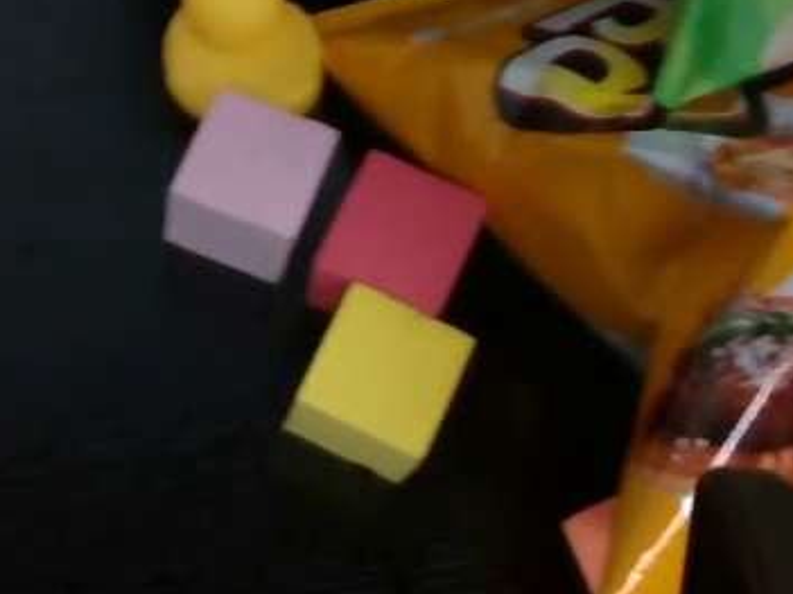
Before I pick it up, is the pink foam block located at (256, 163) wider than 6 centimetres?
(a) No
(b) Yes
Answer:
(a) No
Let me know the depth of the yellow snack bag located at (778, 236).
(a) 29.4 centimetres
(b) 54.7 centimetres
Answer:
(a) 29.4 centimetres
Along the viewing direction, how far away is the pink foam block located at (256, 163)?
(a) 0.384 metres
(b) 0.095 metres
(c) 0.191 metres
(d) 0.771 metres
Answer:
(a) 0.384 metres
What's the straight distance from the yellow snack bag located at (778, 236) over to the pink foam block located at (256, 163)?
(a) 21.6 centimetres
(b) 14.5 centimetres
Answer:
(b) 14.5 centimetres
